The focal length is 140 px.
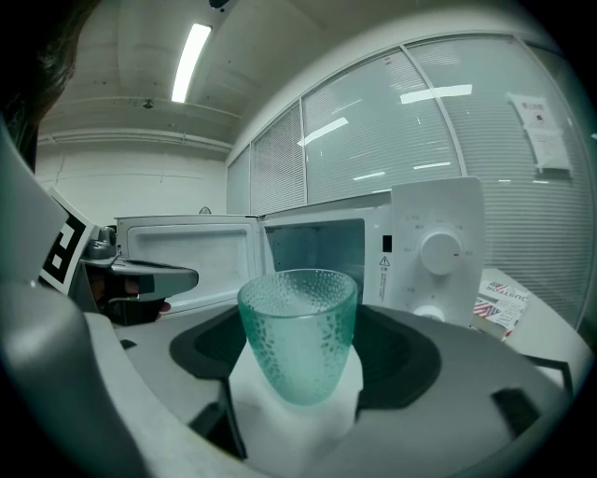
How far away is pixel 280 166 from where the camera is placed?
4.700 ft

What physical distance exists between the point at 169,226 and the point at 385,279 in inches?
16.04

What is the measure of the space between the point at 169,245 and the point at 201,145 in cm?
311.8

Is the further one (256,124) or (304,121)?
(256,124)

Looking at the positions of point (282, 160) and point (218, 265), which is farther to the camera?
point (282, 160)

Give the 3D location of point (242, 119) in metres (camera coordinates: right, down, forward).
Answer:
(-1.091, -2.264, 2.125)

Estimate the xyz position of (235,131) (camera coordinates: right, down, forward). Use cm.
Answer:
(-128.8, -215.2, 232.4)

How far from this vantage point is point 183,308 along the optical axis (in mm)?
249

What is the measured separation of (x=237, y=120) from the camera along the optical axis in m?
2.247

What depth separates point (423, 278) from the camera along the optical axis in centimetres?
11.3

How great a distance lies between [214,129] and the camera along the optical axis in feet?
7.504

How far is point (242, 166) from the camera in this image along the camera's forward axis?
2124 mm

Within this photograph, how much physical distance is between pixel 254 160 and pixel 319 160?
123.5 centimetres

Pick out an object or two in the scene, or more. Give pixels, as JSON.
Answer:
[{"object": "clear green dimpled glass cup", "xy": [298, 342]}]

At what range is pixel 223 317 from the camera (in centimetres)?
6.5

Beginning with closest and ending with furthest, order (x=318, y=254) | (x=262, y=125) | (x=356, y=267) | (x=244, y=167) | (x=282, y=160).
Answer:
(x=356, y=267) → (x=318, y=254) → (x=282, y=160) → (x=262, y=125) → (x=244, y=167)

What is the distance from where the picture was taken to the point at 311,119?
3.575ft

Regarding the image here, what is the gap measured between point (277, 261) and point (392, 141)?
945 mm
